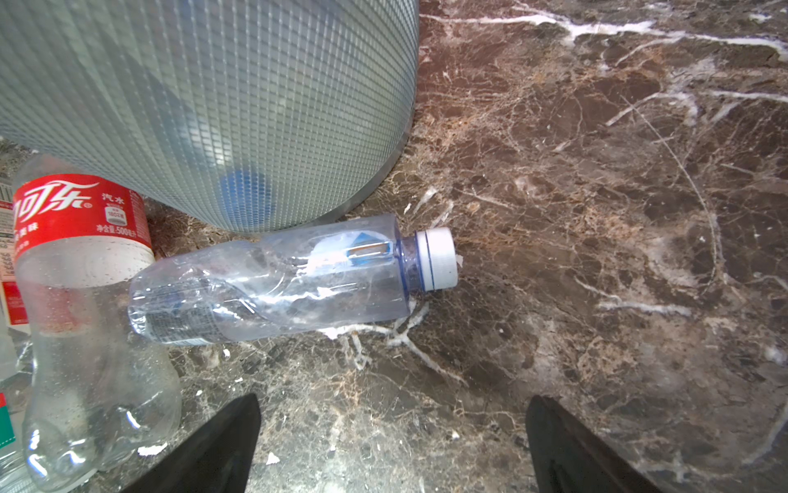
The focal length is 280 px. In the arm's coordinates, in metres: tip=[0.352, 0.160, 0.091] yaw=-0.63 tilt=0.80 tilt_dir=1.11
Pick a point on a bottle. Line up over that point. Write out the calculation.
Bottle: pixel (337, 274)
Spot straight below the gripper: (409, 385)
Gap right in the picture ≈ -0.029 m
Gap up in the picture ≈ 0.052 m
Picture right, in the arm's axes = (cos(yaw), sin(yaw)) = (cos(-0.63), sin(-0.63)) = (0.808, -0.589)
Picture up, in the arm's axes = (-sin(yaw), cos(yaw)) = (0.589, 0.808)
Move = gap right × picture right + gap up × picture up = -0.029 × (0.808, -0.589) + 0.052 × (0.589, 0.808) = (0.007, 0.059) m
Goal = tip + move = (0.352, 0.160) + (0.007, 0.059) = (0.359, 0.219) m
Distance to move = √(0.007² + 0.059²) = 0.059 m
Lined up before the move (within 0.02 m)? 0.059 ≥ 0.02, so no
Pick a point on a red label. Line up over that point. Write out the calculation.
Red label: pixel (64, 206)
Spot straight below the gripper: (409, 385)
Gap right in the picture ≈ -0.201 m
Gap up in the picture ≈ 0.097 m
Picture right, in the arm's axes = (cos(yaw), sin(yaw)) = (cos(-0.63), sin(-0.63)) = (0.808, -0.589)
Picture up, in the arm's axes = (-sin(yaw), cos(yaw)) = (0.589, 0.808)
Move = gap right × picture right + gap up × picture up = -0.201 × (0.808, -0.589) + 0.097 × (0.589, 0.808) = (-0.105, 0.197) m
Goal = tip + move = (0.352, 0.160) + (-0.105, 0.197) = (0.247, 0.357) m
Distance to move = √((-0.105)² + 0.197²) = 0.223 m
Lined up before the move (within 0.02 m)? 0.223 ≥ 0.02, so no
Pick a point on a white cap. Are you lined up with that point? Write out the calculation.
White cap: pixel (433, 240)
Spot straight below the gripper: (409, 385)
Gap right in the picture ≈ 0.018 m
Gap up in the picture ≈ 0.069 m
Picture right, in the arm's axes = (cos(yaw), sin(yaw)) = (cos(-0.63), sin(-0.63)) = (0.808, -0.589)
Picture up, in the arm's axes = (-sin(yaw), cos(yaw)) = (0.589, 0.808)
Move = gap right × picture right + gap up × picture up = 0.018 × (0.808, -0.589) + 0.069 × (0.589, 0.808) = (0.055, 0.045) m
Goal = tip + move = (0.352, 0.160) + (0.055, 0.045) = (0.407, 0.205) m
Distance to move = √(0.055² + 0.045²) = 0.071 m
Lined up (within 0.02 m)? 0.071 ≥ 0.02, so no
